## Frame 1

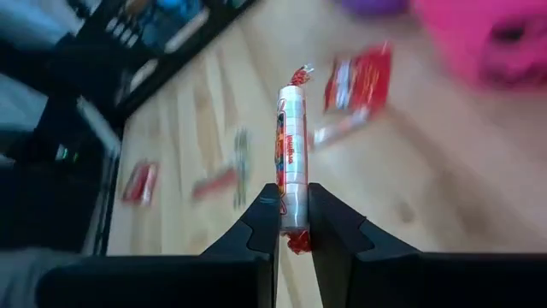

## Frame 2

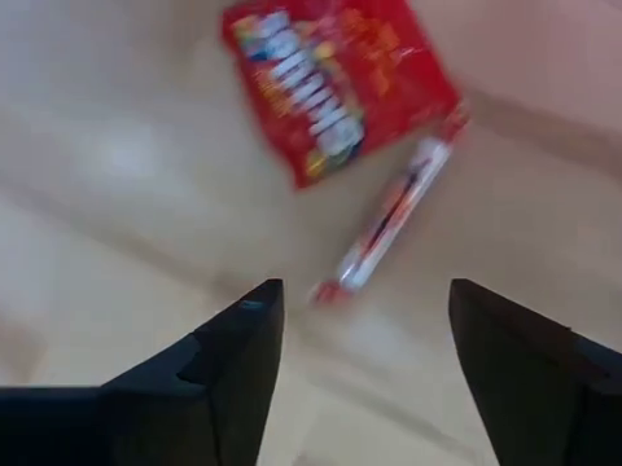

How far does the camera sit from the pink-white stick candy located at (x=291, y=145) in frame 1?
110 millimeters.
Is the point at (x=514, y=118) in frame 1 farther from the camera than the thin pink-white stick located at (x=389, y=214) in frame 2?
Yes.
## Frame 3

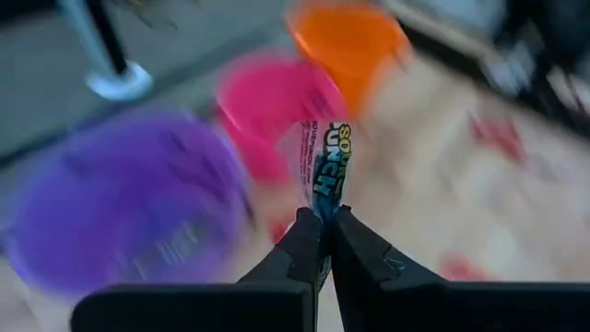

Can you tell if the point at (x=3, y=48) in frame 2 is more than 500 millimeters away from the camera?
No.
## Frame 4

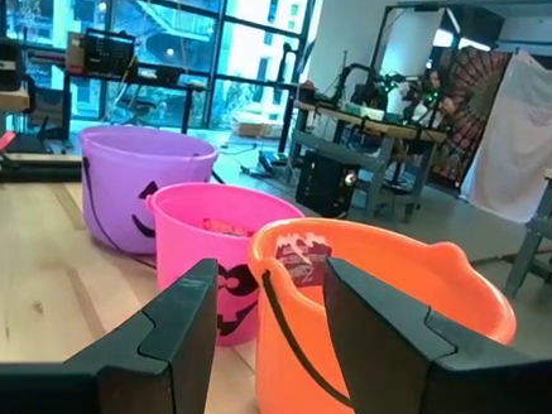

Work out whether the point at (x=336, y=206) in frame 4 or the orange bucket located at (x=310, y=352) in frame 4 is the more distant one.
The point at (x=336, y=206) in frame 4.
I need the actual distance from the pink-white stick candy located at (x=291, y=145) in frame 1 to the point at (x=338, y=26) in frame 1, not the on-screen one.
338 millimeters.
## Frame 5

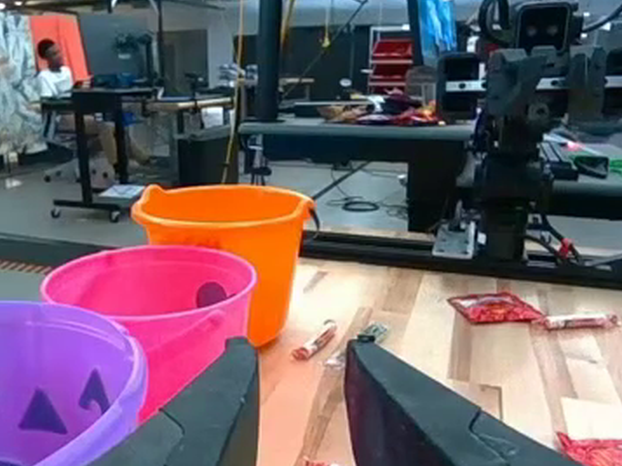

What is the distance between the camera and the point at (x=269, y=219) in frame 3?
385 millimeters.
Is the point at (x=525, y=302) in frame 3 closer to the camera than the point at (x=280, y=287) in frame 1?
Yes.
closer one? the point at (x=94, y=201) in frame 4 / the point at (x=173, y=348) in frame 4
The point at (x=173, y=348) in frame 4.
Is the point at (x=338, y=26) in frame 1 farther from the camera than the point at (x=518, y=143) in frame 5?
No.
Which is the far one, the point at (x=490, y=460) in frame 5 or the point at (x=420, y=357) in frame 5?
The point at (x=420, y=357) in frame 5.
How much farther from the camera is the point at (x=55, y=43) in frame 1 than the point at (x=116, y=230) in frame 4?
79 millimeters.
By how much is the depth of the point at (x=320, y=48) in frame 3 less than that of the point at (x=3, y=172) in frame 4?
144 millimeters.
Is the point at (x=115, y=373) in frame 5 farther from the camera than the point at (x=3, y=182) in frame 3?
No.
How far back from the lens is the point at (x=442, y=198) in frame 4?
4759 millimeters.
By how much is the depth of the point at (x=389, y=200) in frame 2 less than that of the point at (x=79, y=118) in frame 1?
466 millimeters.
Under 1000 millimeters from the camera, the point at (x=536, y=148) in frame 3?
Yes.
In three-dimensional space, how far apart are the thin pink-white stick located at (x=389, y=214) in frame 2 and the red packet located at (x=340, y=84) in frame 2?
54 millimeters.
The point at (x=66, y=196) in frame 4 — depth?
632 millimeters.
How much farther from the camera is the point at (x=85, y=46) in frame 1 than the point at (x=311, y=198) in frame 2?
392 millimeters.
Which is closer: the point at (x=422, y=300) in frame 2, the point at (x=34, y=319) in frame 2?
The point at (x=422, y=300) in frame 2.
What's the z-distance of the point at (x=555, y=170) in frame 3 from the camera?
495 millimeters.
